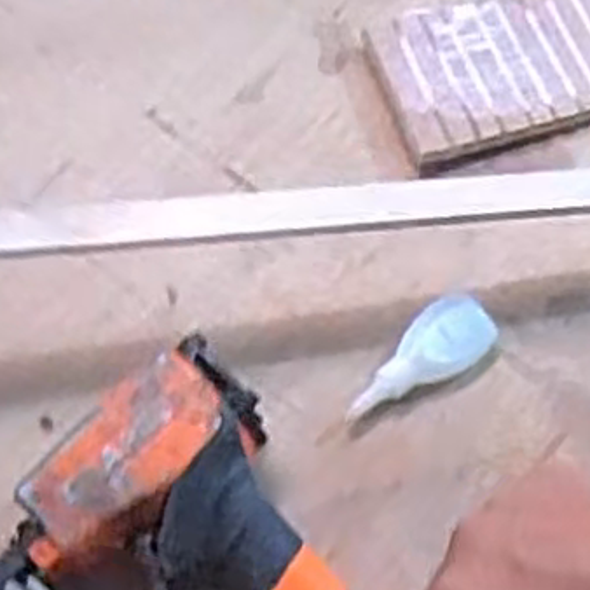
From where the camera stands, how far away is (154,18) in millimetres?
664

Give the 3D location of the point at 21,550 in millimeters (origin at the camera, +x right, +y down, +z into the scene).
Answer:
(-119, 111, 512)

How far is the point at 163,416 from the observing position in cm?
51.3

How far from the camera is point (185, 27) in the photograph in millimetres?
665

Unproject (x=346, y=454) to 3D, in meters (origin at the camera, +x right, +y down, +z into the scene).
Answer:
(0.025, 0.077, 0.564)

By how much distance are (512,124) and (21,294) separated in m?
0.267

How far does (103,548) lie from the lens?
1.649 ft

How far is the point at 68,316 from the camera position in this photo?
0.594m

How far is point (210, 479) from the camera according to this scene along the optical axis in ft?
1.693

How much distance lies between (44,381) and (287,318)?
12.5 centimetres

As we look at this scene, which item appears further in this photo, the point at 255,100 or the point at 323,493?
the point at 255,100

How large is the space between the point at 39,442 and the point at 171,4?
25.9cm

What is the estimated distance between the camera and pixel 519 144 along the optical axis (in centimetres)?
63.0

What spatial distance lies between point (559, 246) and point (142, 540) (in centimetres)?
26.0

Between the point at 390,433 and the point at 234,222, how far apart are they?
127 millimetres

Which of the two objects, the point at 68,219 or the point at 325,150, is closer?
the point at 68,219

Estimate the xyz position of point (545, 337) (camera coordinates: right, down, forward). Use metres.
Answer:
(0.126, 0.022, 0.591)

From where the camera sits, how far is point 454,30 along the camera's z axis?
0.655m

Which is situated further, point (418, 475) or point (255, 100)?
point (255, 100)

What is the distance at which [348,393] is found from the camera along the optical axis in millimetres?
580

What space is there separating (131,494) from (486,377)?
18.8cm
